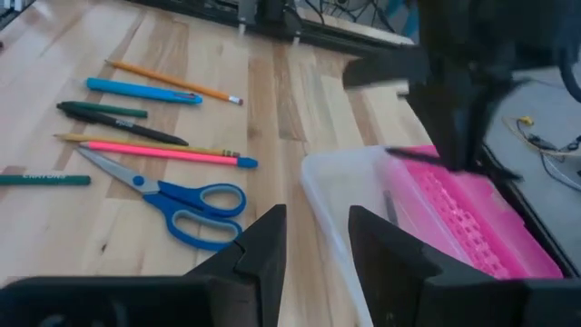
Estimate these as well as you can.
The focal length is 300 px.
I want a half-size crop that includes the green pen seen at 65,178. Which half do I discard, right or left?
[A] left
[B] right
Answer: [B] right
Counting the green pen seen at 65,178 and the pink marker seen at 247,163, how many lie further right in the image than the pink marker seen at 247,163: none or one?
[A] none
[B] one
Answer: [A] none
